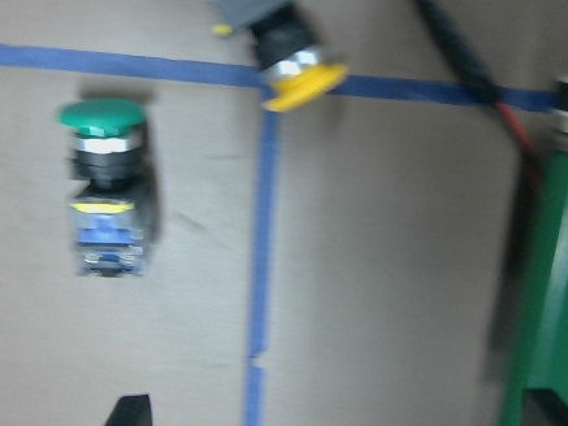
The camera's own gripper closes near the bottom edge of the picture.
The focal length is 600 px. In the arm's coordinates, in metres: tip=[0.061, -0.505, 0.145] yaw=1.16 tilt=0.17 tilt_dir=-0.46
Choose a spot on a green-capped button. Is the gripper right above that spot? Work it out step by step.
Green-capped button: at (100, 116)
Where the gripper would land: (312, 219)
Gap right in the image ≈ -0.093 m
Gap up in the image ≈ 0.060 m
Image right, in the arm's axes = (cos(yaw), sin(yaw)) = (cos(1.16), sin(1.16)) = (0.399, 0.917)
Image up, in the arm's axes = (-sin(yaw), cos(yaw)) = (-0.917, 0.399)
Move = gap right × image right + gap up × image up = -0.093 × (0.399, 0.917) + 0.060 × (-0.917, 0.399) = (-0.092, -0.061) m
New position = tip + move = (0.061, -0.505) + (-0.092, -0.061) = (-0.031, -0.566) m
Distance to move = √((-0.092)² + (-0.061)²) = 0.110 m
Lined up (within 0.02 m)? 0.110 ≥ 0.02, so no
